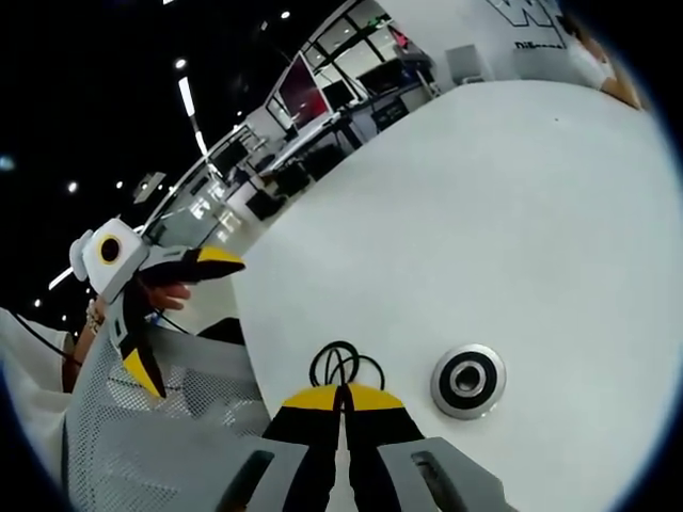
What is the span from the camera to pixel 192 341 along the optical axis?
0.23 meters

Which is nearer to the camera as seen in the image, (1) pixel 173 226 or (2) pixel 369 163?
(2) pixel 369 163

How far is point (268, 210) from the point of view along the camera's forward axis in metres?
3.44

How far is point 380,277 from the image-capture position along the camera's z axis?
20.2 cm

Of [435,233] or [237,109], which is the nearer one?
[435,233]

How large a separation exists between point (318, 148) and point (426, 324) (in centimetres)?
274.3

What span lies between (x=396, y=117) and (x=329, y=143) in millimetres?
874

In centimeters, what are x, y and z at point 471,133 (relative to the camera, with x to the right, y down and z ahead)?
(22.1, -24.3, 28.9)

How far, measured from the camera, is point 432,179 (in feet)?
0.85

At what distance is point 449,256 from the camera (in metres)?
0.17

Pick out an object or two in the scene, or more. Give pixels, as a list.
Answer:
- rings [339, 362]

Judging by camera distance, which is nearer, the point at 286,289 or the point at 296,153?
the point at 286,289

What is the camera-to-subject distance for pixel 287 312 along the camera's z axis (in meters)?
0.25

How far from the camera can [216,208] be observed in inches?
177.57

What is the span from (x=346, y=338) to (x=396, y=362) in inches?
2.01

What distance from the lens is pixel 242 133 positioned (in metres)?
4.07

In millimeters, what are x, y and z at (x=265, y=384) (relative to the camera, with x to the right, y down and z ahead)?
(-77, 108, 193)

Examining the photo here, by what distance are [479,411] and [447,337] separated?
57mm
